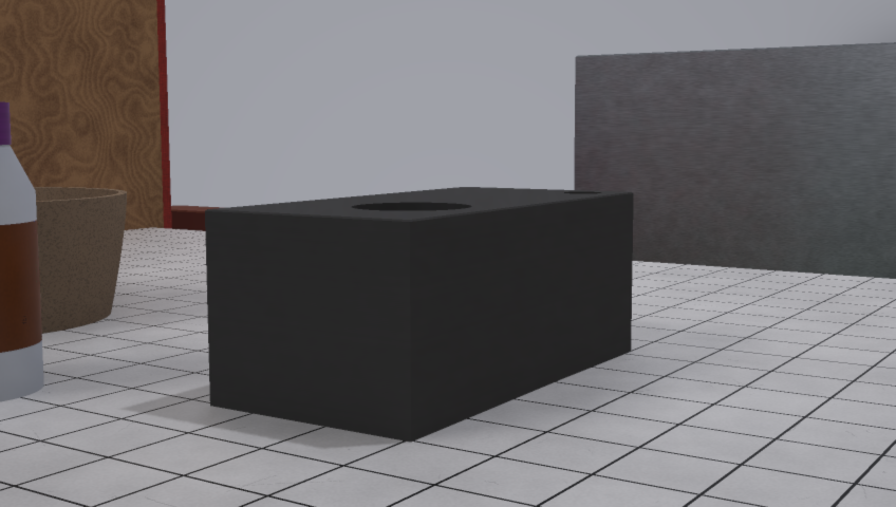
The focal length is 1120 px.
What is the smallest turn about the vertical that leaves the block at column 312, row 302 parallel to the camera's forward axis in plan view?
33°
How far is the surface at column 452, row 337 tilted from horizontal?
90°
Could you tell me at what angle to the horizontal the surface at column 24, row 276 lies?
90°
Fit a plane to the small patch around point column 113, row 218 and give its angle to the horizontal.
83°
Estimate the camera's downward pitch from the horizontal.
6°
